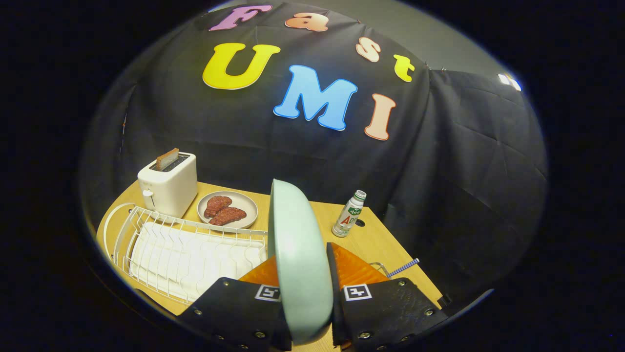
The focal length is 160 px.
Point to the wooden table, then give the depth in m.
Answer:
[376,239], 0.569 m

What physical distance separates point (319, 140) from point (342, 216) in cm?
41.2

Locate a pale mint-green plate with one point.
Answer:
(297, 254)

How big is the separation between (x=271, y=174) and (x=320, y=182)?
250mm

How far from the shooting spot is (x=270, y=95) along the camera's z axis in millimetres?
549

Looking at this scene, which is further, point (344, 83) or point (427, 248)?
point (427, 248)

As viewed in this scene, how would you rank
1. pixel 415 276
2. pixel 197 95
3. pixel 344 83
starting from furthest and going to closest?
pixel 344 83, pixel 197 95, pixel 415 276

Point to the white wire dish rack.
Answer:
(180, 249)

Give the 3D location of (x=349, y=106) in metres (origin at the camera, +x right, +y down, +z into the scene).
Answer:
(0.160, -0.424, 0.683)

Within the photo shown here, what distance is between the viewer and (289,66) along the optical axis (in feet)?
1.657

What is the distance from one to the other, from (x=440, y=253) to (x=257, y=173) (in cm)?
111.5

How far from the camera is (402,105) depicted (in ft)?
2.494

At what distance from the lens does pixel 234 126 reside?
557 mm

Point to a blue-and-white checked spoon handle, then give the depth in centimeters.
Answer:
(404, 267), 27.7 centimeters

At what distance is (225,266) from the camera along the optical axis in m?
0.273

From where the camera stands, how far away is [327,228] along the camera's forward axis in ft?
1.846

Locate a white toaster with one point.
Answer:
(168, 186)

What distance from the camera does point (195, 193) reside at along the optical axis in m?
0.442

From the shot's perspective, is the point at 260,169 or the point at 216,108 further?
the point at 260,169

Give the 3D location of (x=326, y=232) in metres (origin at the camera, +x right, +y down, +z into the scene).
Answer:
(0.035, 0.203, 0.535)

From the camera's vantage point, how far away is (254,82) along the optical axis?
49.5cm

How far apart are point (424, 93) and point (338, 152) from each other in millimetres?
850

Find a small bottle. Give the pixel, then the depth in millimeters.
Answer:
[348,215], 490 millimeters
